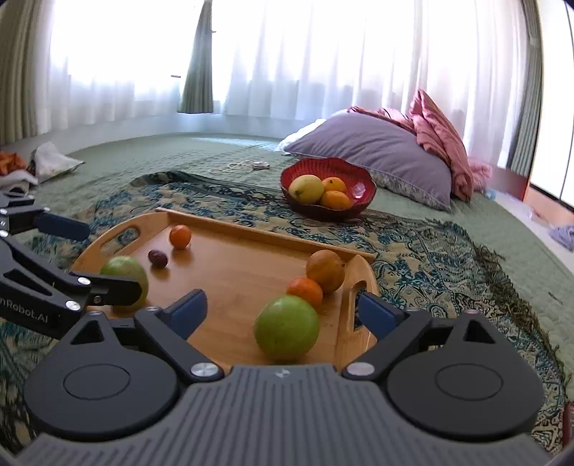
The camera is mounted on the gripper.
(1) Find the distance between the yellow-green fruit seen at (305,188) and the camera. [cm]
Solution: 55.2 cm
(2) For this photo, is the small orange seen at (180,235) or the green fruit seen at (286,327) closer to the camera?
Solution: the green fruit
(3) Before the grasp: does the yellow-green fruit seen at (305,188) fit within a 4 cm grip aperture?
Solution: no
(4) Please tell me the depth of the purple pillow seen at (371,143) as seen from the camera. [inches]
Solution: 35.7 in
